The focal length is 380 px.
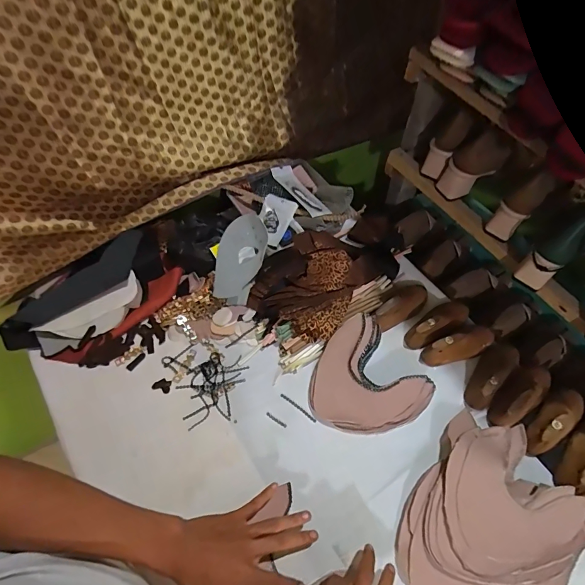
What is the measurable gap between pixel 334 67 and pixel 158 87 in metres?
0.35

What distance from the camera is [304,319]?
2.117 ft

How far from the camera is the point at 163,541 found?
1.379 feet

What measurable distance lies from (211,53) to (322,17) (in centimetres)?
21.4

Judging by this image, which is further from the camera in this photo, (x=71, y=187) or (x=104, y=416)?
(x=71, y=187)

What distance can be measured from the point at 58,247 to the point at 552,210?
3.115ft

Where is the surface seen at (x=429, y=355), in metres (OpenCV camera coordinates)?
(0.235, 0.107, 0.652)

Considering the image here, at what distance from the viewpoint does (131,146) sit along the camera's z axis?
682 millimetres

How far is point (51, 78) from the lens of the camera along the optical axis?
56.0cm

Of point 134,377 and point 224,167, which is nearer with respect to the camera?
point 134,377

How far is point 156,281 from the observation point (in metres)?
0.73

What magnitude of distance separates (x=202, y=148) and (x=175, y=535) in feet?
2.10

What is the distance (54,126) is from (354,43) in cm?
56.5

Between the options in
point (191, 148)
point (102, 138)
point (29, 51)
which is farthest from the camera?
point (191, 148)

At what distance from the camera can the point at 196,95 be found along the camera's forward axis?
684mm

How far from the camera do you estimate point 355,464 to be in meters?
0.58

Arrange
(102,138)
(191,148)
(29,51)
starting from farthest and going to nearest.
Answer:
(191,148) > (102,138) > (29,51)

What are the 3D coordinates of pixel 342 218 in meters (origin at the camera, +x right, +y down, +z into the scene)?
(0.097, -0.144, 0.744)

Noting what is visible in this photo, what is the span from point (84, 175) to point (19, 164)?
9.4cm

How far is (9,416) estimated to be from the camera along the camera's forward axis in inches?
38.30

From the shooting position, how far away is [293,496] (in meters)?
0.55

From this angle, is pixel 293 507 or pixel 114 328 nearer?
pixel 293 507

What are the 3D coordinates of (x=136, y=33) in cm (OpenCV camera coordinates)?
(-23.3, -38.7, 56.9)
